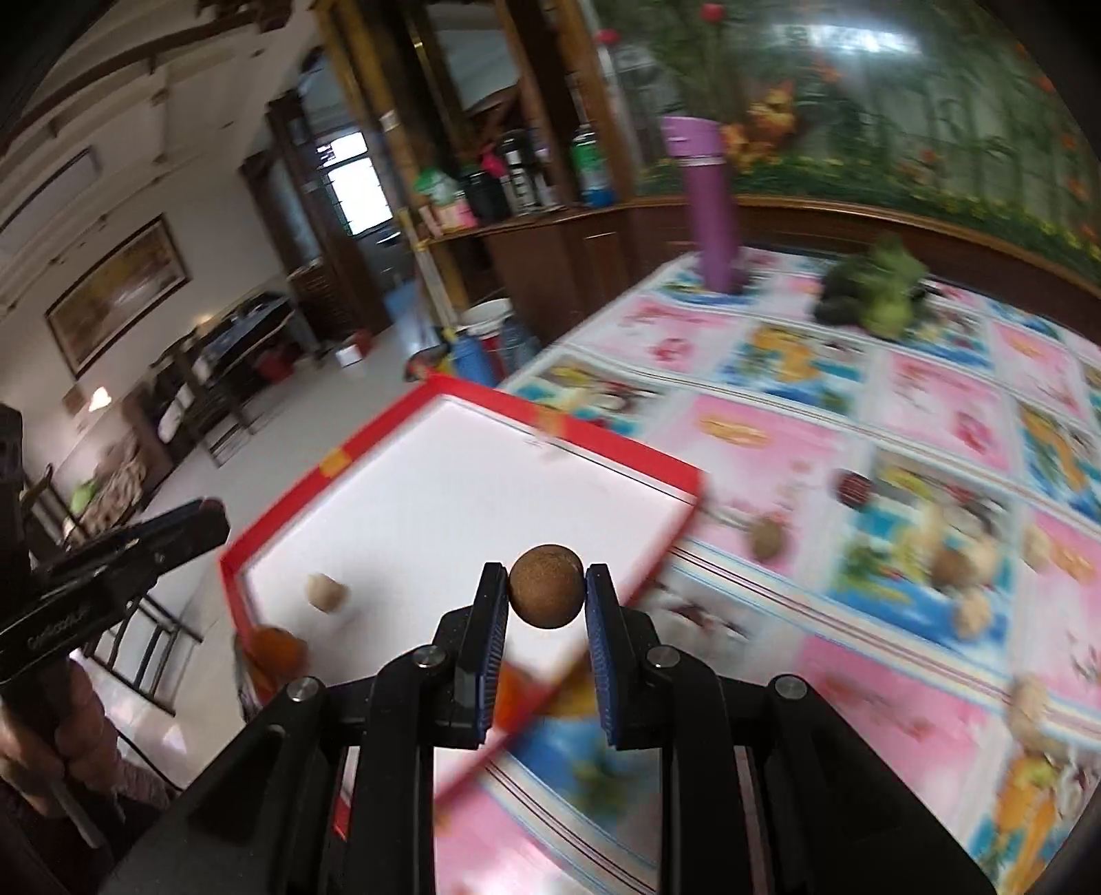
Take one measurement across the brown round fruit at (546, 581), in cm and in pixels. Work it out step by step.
Physical size ≈ 2.4 cm
Edge pixels: (545, 544), (549, 628)
Apparent size = √((549 − 545)² + (628 − 544)²) = 84 px
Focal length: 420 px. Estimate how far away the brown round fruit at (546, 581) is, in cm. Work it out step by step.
Depth = focal length × physical size ÷ apparent size = 420 × 2.4 ÷ 84 = 12.0 cm
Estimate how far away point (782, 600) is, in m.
0.181
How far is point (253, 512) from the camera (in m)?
1.834
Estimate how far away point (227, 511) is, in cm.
193.8
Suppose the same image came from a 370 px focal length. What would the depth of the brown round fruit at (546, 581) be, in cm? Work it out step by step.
Depth = focal length × physical size ÷ apparent size = 370 × 2.4 ÷ 84 = 10.6 cm
